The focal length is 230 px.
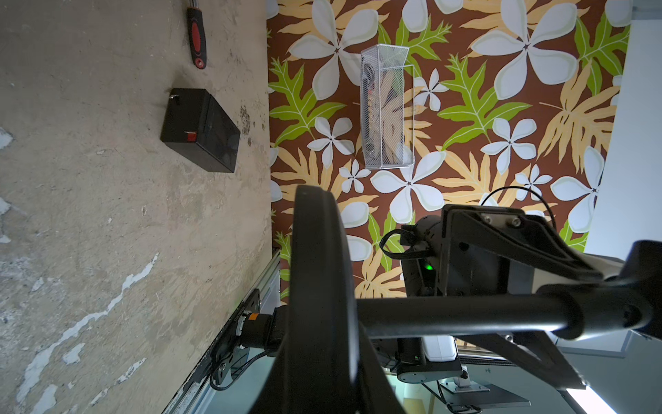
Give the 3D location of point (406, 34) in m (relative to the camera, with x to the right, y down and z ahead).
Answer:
(0.217, -0.441, 0.645)

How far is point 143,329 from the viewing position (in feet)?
0.879

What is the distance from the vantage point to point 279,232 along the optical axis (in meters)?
0.785

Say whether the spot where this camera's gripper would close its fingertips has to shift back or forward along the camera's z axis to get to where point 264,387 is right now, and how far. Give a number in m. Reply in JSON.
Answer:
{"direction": "back", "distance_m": 0.033}

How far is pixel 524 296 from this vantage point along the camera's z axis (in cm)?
12.2

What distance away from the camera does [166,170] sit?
0.289 m

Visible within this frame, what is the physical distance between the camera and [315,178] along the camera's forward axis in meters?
0.738

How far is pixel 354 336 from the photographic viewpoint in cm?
6.1

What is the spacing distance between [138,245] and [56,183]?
0.313 ft

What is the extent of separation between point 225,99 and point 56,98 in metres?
0.263

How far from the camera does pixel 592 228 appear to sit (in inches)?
26.47

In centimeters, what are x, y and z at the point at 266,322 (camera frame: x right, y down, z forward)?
(-13.3, 23.6, 49.2)

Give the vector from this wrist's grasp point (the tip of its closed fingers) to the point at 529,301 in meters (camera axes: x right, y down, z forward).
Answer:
(0.104, -0.003, 0.024)

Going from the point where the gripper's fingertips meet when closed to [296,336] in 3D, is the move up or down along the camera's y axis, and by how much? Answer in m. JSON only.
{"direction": "up", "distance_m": 0.020}

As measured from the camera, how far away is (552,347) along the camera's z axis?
0.466 feet

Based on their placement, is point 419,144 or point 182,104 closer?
point 182,104

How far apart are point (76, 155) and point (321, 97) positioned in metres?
0.597

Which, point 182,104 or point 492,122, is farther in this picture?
point 492,122

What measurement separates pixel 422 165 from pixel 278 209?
1.551 feet

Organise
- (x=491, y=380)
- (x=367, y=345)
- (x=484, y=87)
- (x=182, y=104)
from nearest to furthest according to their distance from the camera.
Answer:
(x=367, y=345), (x=182, y=104), (x=484, y=87), (x=491, y=380)

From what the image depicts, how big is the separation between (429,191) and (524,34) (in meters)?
0.454

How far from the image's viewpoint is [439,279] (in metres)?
0.199

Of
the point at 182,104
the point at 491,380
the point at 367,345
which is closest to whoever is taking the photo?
the point at 367,345

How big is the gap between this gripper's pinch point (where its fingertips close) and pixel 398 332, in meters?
0.034

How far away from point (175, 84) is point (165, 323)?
28.9 centimetres

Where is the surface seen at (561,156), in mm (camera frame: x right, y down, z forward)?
(652, -125, 648)

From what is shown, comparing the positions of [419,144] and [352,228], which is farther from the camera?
[352,228]
